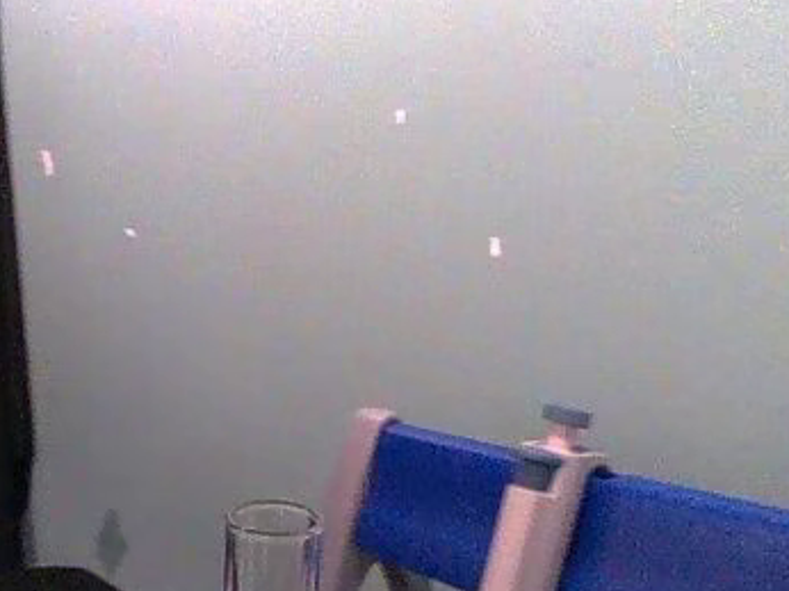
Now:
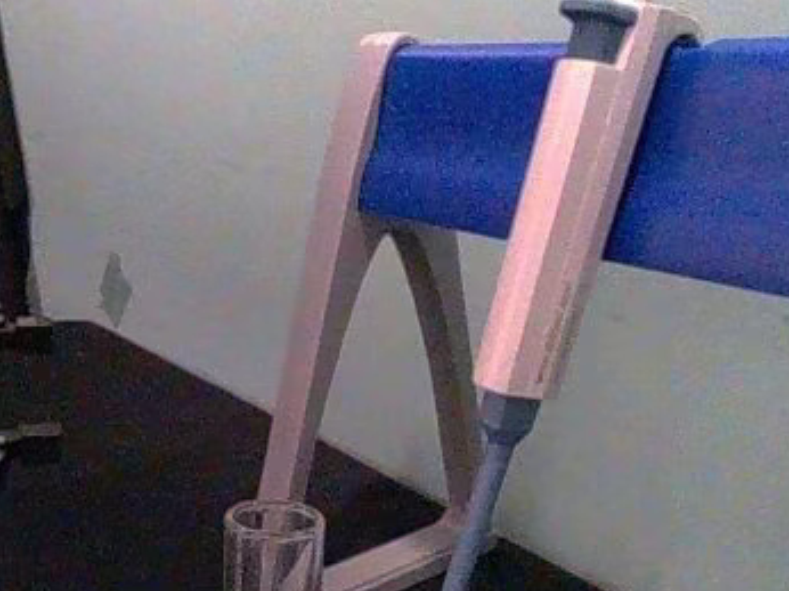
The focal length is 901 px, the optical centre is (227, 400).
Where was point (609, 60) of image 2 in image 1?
[546, 490]
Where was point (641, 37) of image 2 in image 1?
[568, 476]
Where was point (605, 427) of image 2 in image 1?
out of view
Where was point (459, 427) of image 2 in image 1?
out of view
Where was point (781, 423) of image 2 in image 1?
out of view
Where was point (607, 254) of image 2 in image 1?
out of view
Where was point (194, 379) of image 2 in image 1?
out of view
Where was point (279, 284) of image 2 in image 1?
hidden
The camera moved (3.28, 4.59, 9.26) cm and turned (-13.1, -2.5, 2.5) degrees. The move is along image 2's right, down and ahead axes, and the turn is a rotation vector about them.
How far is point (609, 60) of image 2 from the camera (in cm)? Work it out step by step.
Match in image 1: (546, 490)
Lens distortion: small
Without the rotation = (546, 490) rotated by (13.1, 2.5, -2.5) degrees = (592, 268)
Parallax in y = 268 - 60 = 208 px
Pixels from centre = 268 - 400 = -132 px
Depth = (focal length * move down - pixels from centre * move ahead) / parallax = (901 * 4.59 - (-132) * 9.26) / 208 = (4135.59 - (-1222.32)) / 208 = 5357.91 / 208 = 25.8 cm
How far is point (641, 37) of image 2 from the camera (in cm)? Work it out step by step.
Match in image 1: (568, 476)
Lens distortion: small
Without the rotation = (568, 476) rotated by (13.1, 2.5, -2.5) degrees = (616, 252)
Parallax in y = 252 - 37 = 215 px
Pixels from centre = 252 - 400 = -148 px
Depth = (focal length * move down - pixels from centre * move ahead) / parallax = (901 * 4.59 - (-148) * 9.26) / 215 = (4135.59 - (-1370.48)) / 215 = 5506.07 / 215 = 25.6 cm
